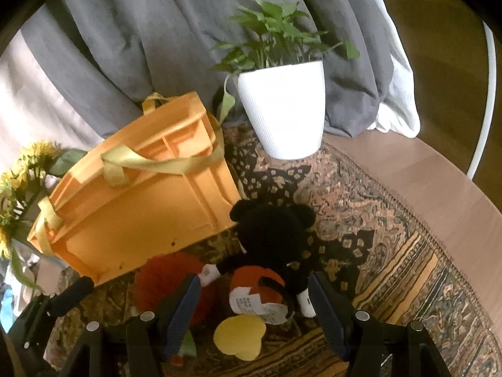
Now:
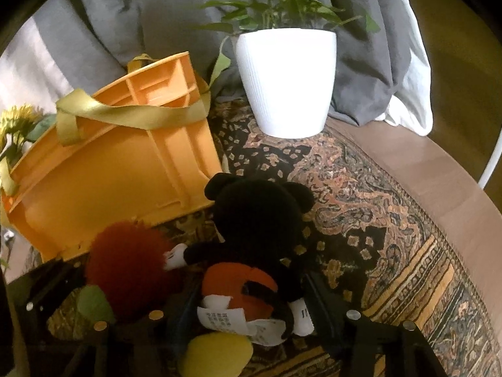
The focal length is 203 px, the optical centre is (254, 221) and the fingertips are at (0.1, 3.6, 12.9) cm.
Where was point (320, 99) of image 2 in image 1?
[314, 121]
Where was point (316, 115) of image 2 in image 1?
[312, 135]
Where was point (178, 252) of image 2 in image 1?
[212, 269]
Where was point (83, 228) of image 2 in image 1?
[125, 252]
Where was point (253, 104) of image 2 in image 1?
[259, 133]
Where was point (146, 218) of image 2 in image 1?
[182, 240]
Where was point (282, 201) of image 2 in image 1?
[292, 225]
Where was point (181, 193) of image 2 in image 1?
[211, 218]
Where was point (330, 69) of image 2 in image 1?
[320, 94]
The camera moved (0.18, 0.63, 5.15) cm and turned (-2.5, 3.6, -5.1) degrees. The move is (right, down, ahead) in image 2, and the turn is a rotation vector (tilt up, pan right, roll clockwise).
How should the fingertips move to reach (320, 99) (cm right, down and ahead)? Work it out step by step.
Same point in image 1: (314, 121)
Lens distortion: too large to triangulate
Estimated depth ≈ 22.0 cm
Right of the camera ≈ 8.6 cm
Down from the camera ≈ -15.9 cm
From the fingertips = (right, down, depth) - fingertips = (8.6, -15.9, 22.0) - (0.1, 3.6, 12.9) = (8.5, -19.5, 9.1) cm
Between the fingers? no
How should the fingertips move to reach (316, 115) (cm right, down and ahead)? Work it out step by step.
Same point in image 1: (312, 135)
Lens distortion: too large to triangulate
Estimated depth ≈ 24.0 cm
Right of the camera ≈ 8.4 cm
Down from the camera ≈ -14.4 cm
From the fingertips = (right, down, depth) - fingertips = (8.4, -14.4, 24.0) - (0.1, 3.6, 12.9) = (8.3, -18.0, 11.1) cm
Between the fingers? no
